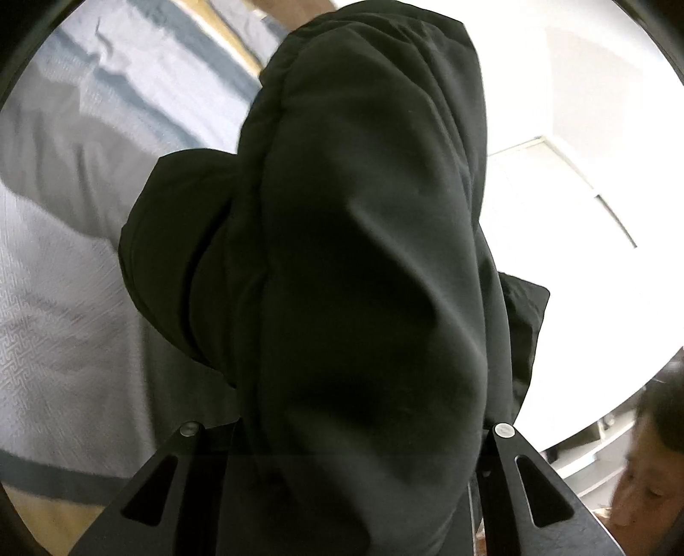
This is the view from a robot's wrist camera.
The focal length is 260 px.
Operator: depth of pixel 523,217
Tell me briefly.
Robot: Pixel 523,217 lies at roughly 143.9 cm from the camera.
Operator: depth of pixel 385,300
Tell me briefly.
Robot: Pixel 385,300 lies at roughly 5.9 cm from the camera.
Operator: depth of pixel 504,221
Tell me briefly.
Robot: Pixel 504,221 lies at roughly 148.7 cm from the camera.
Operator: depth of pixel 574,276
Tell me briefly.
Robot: Pixel 574,276 lies at roughly 115.7 cm from the camera.
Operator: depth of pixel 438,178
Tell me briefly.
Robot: Pixel 438,178 lies at roughly 6.6 cm from the camera.
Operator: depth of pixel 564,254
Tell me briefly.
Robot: Pixel 564,254 lies at roughly 123.3 cm from the camera.
